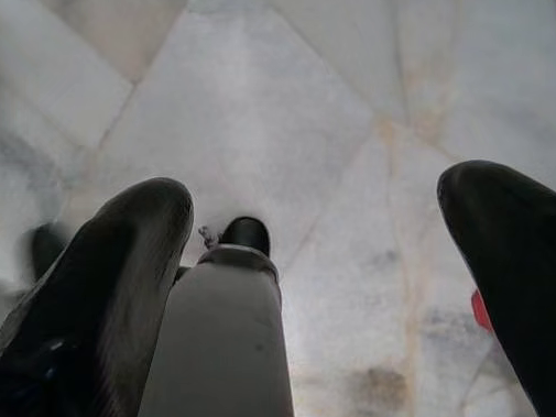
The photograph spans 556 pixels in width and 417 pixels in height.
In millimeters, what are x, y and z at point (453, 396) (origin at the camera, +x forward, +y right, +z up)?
(656, 248, -267)

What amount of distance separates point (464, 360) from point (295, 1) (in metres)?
0.554

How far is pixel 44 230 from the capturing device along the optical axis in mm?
589

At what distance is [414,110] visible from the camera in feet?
2.036

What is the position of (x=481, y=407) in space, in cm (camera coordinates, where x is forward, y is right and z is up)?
(66.3, 29.0, -28.4)

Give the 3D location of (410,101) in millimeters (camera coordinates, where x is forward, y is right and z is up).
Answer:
(619, 181, 148)

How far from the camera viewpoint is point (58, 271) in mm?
64

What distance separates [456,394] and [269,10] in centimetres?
59.9

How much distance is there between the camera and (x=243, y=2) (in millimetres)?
592

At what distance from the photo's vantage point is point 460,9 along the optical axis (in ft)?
2.024

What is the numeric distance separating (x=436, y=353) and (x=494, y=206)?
627 millimetres

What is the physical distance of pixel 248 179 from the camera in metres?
0.607

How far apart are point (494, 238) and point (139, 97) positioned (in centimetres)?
57.6

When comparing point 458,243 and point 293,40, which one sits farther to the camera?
point 293,40

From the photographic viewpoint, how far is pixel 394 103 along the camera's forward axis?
2.026 ft

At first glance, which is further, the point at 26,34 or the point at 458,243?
the point at 26,34

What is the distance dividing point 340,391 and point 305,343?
8.4 centimetres

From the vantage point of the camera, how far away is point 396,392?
25.38 inches

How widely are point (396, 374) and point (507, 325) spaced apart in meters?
0.612

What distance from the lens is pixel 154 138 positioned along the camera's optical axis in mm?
594
